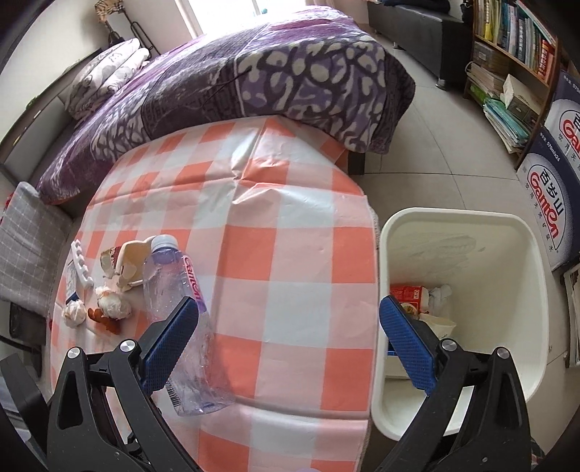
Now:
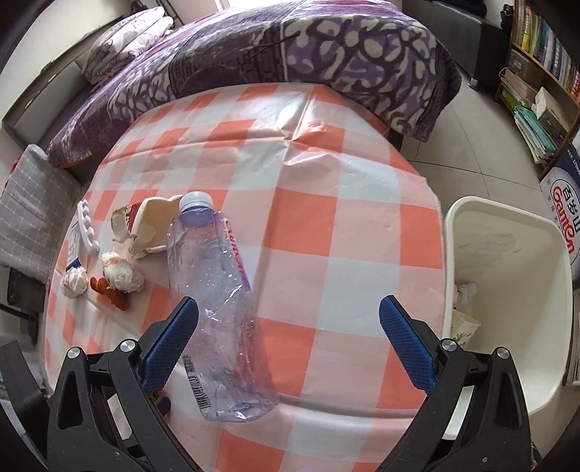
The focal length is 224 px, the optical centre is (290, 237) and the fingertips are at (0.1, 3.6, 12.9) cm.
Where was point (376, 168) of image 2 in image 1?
[315, 195]
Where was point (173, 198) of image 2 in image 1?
[147, 239]
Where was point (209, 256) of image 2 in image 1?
[172, 286]
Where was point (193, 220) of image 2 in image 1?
[160, 259]
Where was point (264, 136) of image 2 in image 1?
[218, 177]
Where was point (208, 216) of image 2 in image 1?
[171, 255]
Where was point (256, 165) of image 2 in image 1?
[212, 205]
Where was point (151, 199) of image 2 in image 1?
[129, 243]
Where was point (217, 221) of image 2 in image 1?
[178, 259]
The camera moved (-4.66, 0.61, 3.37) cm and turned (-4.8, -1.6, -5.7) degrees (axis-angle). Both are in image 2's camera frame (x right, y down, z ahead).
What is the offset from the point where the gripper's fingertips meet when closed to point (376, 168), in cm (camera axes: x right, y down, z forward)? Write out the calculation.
In image 1: (315, 195)
Lens distortion: too large to triangulate
Depth: about 20.4 cm
Right of the camera: about 8.6 cm
Down from the camera: about -6.8 cm
Offset = (right, down, depth) - fingertips = (8.6, -6.8, 20.4) - (0.1, 3.6, 12.9) = (8.5, -10.4, 7.5) cm
Between the fingers? no
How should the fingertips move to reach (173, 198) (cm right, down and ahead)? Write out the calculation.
In image 1: (147, 239)
Lens distortion: too large to triangulate
Depth: about 19.8 cm
Right of the camera: about -11.6 cm
Down from the camera: about -3.9 cm
Offset = (right, down, depth) - fingertips = (-11.6, -3.9, 19.8) - (0.1, 3.6, 12.9) = (-11.7, -7.5, 6.9) cm
Between the fingers? no
